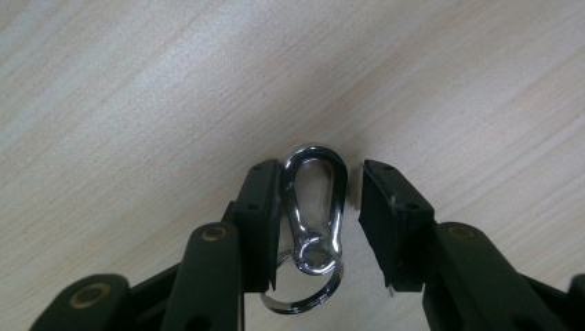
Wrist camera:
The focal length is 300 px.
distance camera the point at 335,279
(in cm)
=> approx. 9.6 cm
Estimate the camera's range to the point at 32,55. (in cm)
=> approx. 8.9 cm
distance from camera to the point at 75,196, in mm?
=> approx. 102 mm
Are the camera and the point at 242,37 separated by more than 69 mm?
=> yes
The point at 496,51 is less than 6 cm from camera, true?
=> no
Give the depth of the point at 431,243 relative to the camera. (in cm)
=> approx. 6.9 cm
